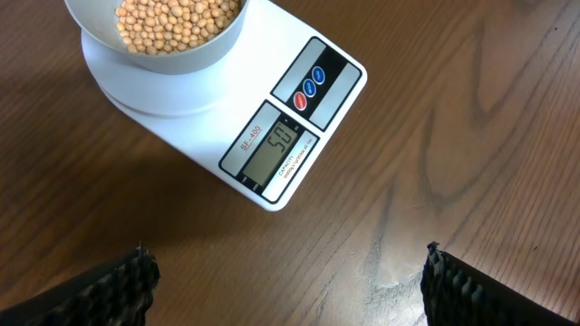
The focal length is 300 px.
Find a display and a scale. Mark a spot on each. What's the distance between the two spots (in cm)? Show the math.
Display: pixel (276, 145), depth ~ 23.7 cm
Scale: pixel (248, 113), depth ~ 23.6 cm
Offset across the image ~ 3.4 cm
Depth offset = 23.7 - 23.6 = 0.1 cm
Distance = sqrt(offset across the image**2 + depth offset**2) = sqrt(3.4**2 + 0.1**2) = 3.4 cm
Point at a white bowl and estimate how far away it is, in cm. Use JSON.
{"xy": [95, 17], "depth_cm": 18.8}
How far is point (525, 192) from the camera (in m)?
0.266
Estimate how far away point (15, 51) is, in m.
0.253
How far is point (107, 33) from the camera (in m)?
0.196
